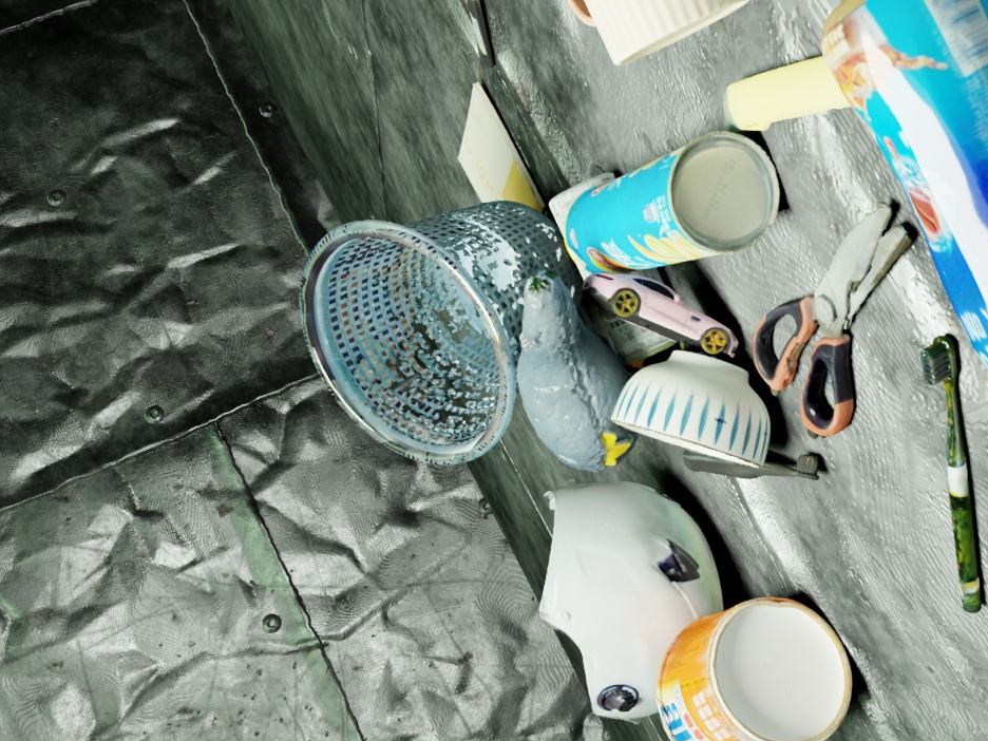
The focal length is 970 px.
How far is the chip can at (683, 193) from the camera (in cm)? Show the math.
Opposite edges: (574, 260), (774, 166)
Real size across the view ≈ 14.7 cm
Size in the image = √((774 - 574)² + (260 - 166)²) = 221 px
Distance from the camera = focal length × real size / size in the image = 970 × 14.7 / 221 = 64.5 cm
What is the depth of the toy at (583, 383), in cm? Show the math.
Opposite edges: (523, 291), (624, 455)
Real size across the view ≈ 15.9 cm
Size in the image = √((624 - 523)² + (455 - 291)²) = 193 px
Distance from the camera = focal length × real size / size in the image = 970 × 15.9 / 193 = 79.9 cm
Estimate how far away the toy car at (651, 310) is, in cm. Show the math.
Opposite edges: (583, 283), (737, 339)
Real size across the view ≈ 11.9 cm
Size in the image = √((737 - 583)² + (339 - 283)²) = 164 px
Distance from the camera = focal length × real size / size in the image = 970 × 11.9 / 164 = 70.4 cm
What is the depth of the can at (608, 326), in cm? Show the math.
Opposite edges: (572, 186), (655, 355)
Real size across the view ≈ 15.2 cm
Size in the image = √((655 - 572)² + (355 - 186)²) = 188 px
Distance from the camera = focal length × real size / size in the image = 970 × 15.2 / 188 = 78.4 cm
